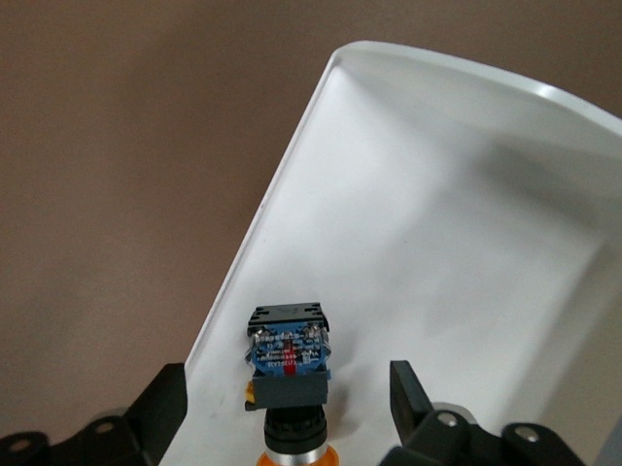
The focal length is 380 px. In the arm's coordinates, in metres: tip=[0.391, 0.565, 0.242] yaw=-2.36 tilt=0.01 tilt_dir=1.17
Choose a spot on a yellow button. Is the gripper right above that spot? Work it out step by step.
Yellow button: at (289, 362)
Spot straight below the gripper: (289, 362)
Gap right in the image ≈ -0.001 m
Gap up in the image ≈ -0.001 m
Image right, in the arm's axes = (cos(yaw), sin(yaw)) = (cos(-2.36), sin(-2.36)) = (-0.710, -0.704)
Image up, in the arm's axes = (-sin(yaw), cos(yaw)) = (0.704, -0.710)
Move = gap right * image right + gap up * image up = -0.001 * (-0.710, -0.704) + (-0.001) * (0.704, -0.710) = (0.000, 0.001) m
Goal = tip + move = (0.391, 0.565) + (0.000, 0.001) = (0.391, 0.566) m
Length of the move = sqrt(0.000^2 + 0.001^2) = 0.001 m
Lined up (within 0.02 m)? 0.001 < 0.02, so yes
